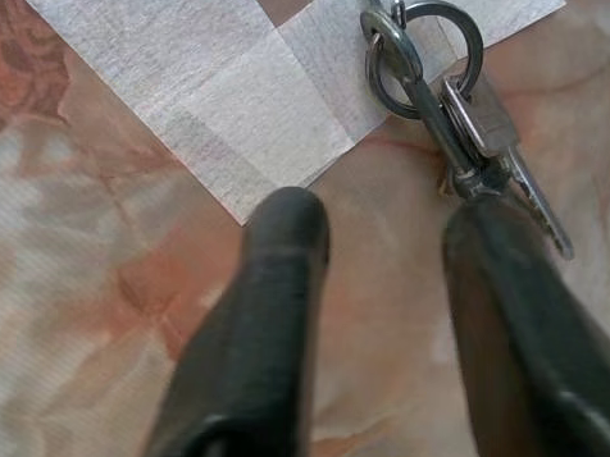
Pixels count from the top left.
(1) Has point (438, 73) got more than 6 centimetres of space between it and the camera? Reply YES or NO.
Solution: YES
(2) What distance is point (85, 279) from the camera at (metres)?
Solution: Estimated at 0.126 metres.
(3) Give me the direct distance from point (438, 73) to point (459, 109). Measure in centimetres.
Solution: Best guess: 1.4 centimetres.
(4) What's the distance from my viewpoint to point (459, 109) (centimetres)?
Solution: 12.5 centimetres, roughly.
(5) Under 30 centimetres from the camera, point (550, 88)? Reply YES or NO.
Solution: YES
